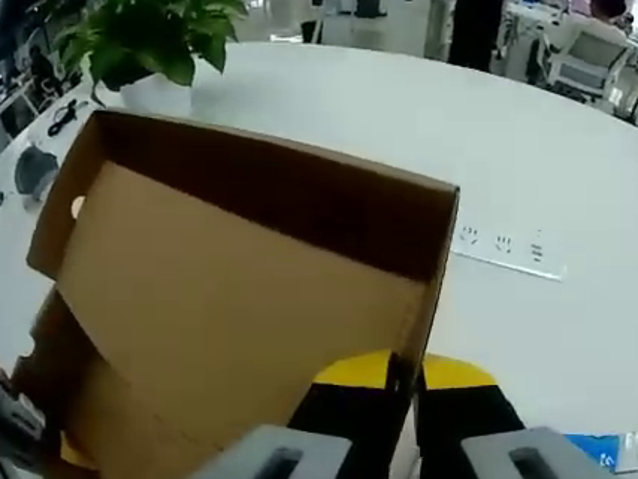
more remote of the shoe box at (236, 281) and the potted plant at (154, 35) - the potted plant
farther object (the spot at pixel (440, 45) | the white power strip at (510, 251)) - the spot at pixel (440, 45)
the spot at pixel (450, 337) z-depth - 25.0 cm
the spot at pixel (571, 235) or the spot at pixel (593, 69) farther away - the spot at pixel (593, 69)
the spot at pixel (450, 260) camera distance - 30.2 cm
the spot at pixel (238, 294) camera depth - 18.6 cm
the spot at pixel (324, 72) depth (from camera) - 65.0 cm
